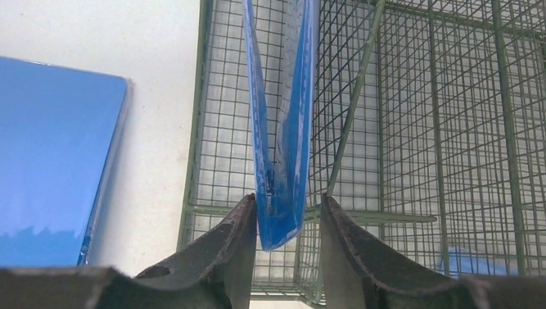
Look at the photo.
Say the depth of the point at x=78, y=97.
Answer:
Around 30.0 centimetres.
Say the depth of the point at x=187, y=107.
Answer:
Around 31.9 centimetres.
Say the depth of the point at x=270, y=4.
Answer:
Around 36.0 centimetres.
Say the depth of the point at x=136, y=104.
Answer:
Around 31.2 centimetres.
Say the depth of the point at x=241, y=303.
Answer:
Around 10.0 centimetres.
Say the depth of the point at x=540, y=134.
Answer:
Around 38.4 centimetres.
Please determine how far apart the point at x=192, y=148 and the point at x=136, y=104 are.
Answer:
Around 6.3 centimetres.
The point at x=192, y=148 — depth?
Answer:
Around 30.6 centimetres.
